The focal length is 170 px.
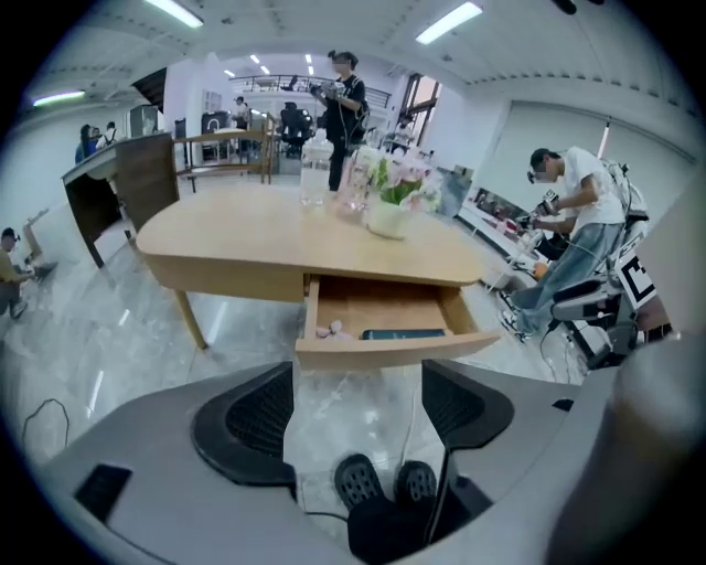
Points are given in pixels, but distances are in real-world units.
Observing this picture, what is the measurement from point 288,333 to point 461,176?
335.4cm

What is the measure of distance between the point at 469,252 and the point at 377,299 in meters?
0.339

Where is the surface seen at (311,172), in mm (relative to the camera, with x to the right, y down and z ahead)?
(-123, -292, 394)

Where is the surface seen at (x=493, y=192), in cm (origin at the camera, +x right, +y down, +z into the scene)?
(230.6, -151.2, 217.3)

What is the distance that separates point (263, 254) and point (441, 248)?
42.0cm

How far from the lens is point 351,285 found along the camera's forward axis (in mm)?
391

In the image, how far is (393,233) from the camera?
37.7 centimetres

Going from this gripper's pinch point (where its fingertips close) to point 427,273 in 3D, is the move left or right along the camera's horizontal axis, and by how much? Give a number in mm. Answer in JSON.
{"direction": "right", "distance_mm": 128}

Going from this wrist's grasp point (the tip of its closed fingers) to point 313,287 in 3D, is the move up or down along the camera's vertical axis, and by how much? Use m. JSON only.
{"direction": "up", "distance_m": 0.043}

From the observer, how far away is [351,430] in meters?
0.418

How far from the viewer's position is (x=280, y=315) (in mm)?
677

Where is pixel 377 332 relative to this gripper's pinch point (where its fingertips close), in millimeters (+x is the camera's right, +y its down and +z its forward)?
(28, 39, 182)

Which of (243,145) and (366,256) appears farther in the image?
(243,145)

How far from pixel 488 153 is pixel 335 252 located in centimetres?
362.5

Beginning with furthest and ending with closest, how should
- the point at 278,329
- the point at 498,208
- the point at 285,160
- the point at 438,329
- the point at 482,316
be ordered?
the point at 285,160, the point at 498,208, the point at 482,316, the point at 278,329, the point at 438,329

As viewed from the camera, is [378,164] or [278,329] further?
[278,329]

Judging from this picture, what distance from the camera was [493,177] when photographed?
2111 millimetres

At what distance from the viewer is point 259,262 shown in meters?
0.239

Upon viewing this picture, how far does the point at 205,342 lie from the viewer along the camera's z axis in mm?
487

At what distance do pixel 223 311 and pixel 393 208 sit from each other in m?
0.773

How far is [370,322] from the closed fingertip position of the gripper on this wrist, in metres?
0.225

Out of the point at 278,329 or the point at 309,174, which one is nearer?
the point at 309,174

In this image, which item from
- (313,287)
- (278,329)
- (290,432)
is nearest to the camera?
(313,287)

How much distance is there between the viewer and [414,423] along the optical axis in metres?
0.458

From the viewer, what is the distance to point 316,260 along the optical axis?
268 millimetres

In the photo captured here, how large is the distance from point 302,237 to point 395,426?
62.8cm

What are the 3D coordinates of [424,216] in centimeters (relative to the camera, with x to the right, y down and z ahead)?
(26.6, -25.9, 62.0)
